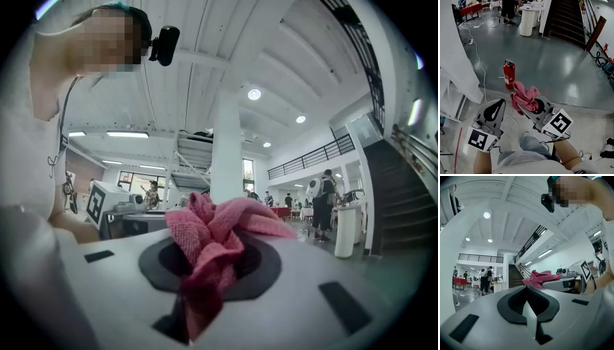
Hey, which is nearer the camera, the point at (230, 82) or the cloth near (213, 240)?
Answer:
the cloth near (213, 240)
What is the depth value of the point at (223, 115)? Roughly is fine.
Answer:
1.0 meters
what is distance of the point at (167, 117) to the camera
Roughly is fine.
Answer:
1.9 meters
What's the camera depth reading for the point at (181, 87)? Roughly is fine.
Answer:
1.3 meters
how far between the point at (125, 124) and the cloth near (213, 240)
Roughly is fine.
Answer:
3.2 meters
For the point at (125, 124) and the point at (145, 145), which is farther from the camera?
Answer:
the point at (145, 145)
